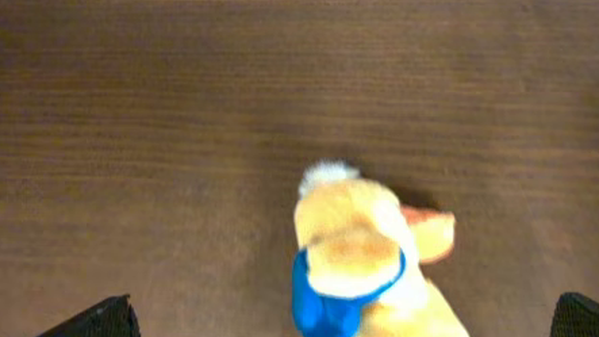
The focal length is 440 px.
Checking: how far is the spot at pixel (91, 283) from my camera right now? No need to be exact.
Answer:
Approximately 25 cm.
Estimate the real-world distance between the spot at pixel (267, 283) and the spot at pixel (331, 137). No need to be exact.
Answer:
Approximately 8 cm.
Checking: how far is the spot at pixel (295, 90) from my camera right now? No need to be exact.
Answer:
Approximately 24 cm.
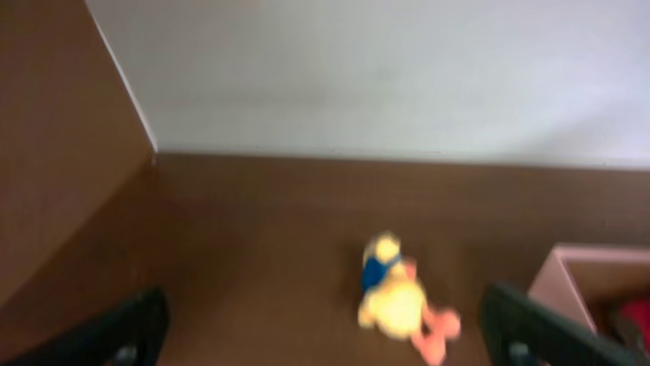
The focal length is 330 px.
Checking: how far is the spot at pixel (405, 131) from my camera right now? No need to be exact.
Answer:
Approximately 61 cm.
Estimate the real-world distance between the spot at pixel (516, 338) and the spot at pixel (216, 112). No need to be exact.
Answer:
Approximately 67 cm.
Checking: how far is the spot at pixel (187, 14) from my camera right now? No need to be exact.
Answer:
Approximately 55 cm.
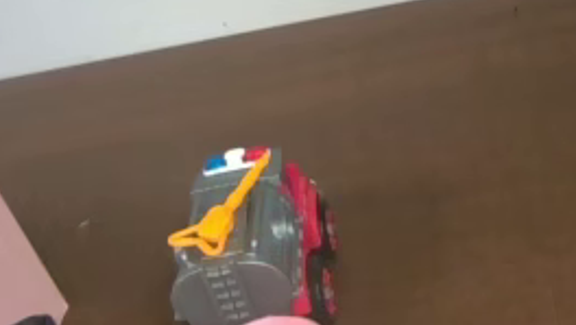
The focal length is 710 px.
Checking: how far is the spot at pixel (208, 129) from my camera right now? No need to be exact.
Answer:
Approximately 51 cm.
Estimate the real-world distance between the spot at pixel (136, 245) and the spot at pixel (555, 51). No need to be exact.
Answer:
Approximately 30 cm.
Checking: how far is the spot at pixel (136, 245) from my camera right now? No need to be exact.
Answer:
Approximately 42 cm.
